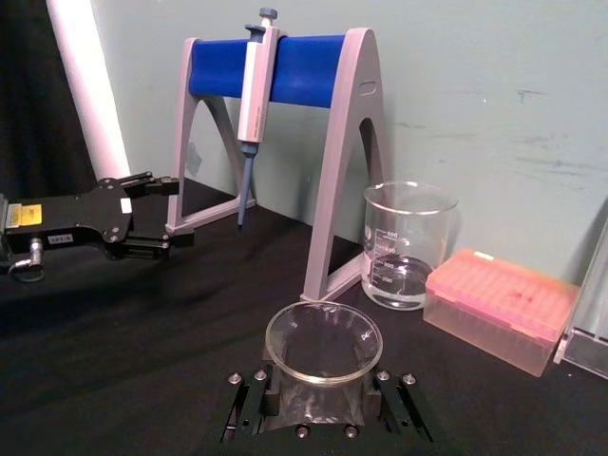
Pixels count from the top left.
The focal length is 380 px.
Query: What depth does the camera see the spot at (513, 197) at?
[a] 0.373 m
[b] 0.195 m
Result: a
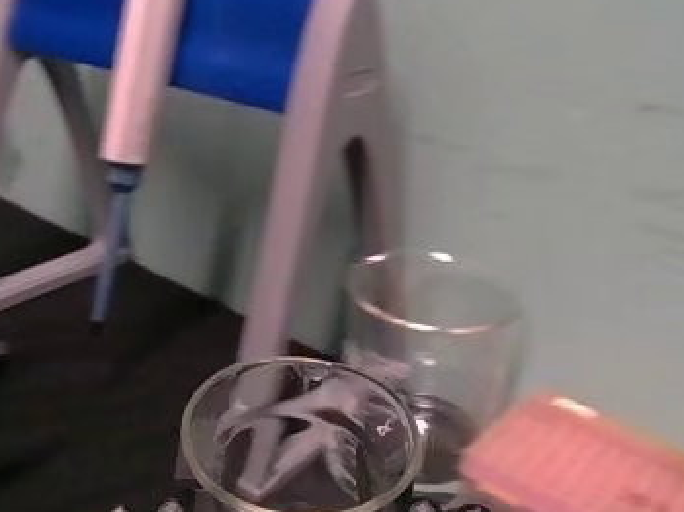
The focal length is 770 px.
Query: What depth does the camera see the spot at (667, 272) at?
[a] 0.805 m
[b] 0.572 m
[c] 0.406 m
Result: c
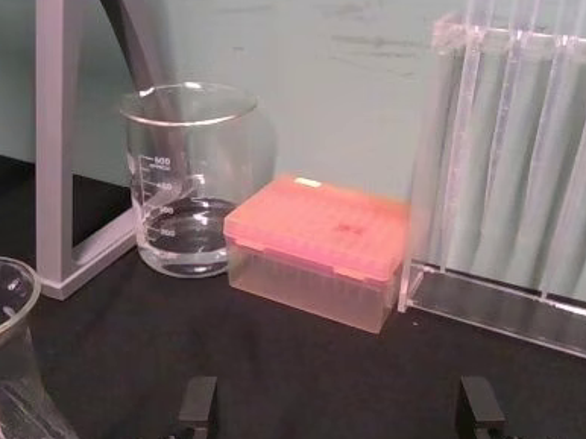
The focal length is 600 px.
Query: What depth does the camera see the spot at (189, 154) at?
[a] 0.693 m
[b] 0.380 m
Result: b
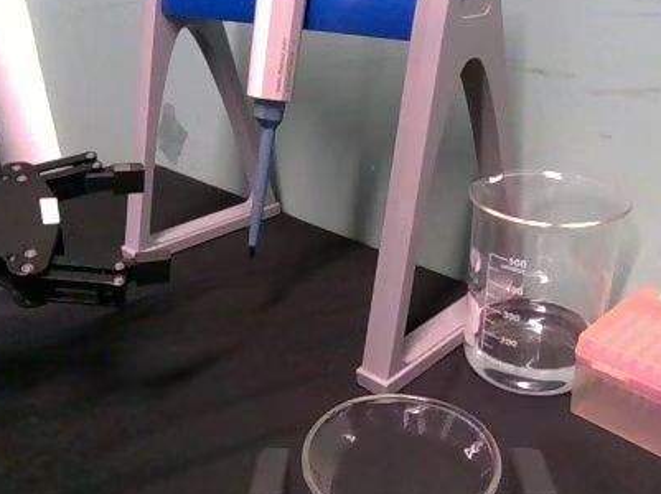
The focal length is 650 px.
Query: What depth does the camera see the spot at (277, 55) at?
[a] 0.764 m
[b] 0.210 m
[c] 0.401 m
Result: c
